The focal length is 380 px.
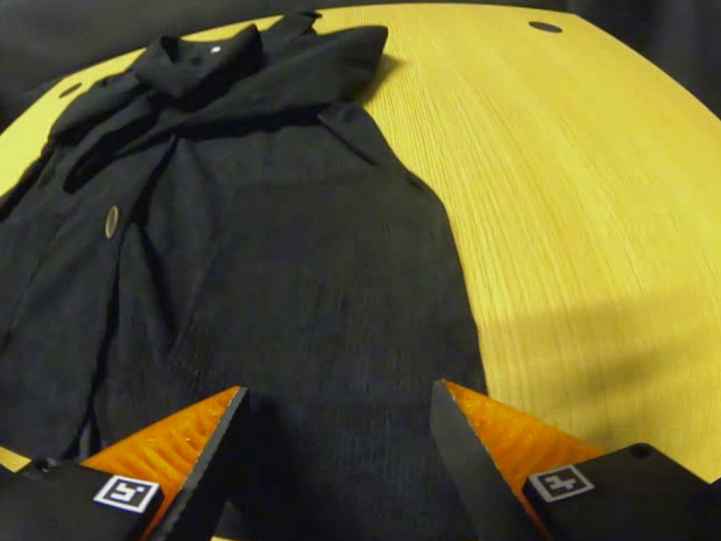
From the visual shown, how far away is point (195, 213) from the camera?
0.229 metres

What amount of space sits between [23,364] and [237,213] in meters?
0.189

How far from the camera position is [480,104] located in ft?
0.941

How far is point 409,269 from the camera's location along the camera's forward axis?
0.633 feet

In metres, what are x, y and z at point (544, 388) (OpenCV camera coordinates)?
(0.085, 0.060, 0.154)

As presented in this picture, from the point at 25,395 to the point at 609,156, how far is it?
1.493 ft

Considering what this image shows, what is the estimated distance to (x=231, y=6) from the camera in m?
0.558

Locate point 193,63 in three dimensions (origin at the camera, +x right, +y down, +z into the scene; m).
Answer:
(-0.207, -0.304, 0.395)

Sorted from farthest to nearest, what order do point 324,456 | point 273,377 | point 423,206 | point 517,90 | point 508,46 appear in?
point 508,46
point 517,90
point 423,206
point 273,377
point 324,456

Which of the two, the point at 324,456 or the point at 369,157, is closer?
the point at 324,456

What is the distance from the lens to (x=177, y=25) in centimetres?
57.6

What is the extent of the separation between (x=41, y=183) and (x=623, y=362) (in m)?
0.493

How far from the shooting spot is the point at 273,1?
557 millimetres

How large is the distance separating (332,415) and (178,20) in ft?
2.792

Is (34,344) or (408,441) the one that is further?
(34,344)

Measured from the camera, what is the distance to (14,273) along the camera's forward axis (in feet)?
0.709

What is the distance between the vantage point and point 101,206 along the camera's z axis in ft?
0.796

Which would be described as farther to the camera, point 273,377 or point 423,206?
point 423,206

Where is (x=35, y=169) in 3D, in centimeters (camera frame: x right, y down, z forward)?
(-34.0, -12.3, 28.4)

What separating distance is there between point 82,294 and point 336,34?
33.4cm

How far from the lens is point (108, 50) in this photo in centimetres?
59.2

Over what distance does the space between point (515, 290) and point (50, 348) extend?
0.906 feet

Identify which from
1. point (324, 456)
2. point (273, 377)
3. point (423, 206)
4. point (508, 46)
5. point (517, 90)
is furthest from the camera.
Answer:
point (508, 46)
